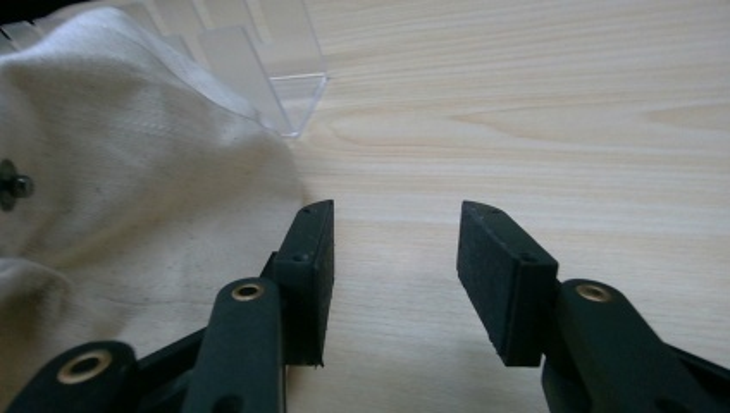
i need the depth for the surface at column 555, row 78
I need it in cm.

20.0

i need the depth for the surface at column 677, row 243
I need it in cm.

12.9

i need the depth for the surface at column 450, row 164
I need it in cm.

17.8

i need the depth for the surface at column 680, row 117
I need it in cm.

16.3

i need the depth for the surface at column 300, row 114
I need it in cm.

23.4

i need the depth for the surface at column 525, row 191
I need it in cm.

15.7

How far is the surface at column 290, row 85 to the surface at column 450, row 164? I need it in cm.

13.9

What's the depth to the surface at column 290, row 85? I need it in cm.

25.9

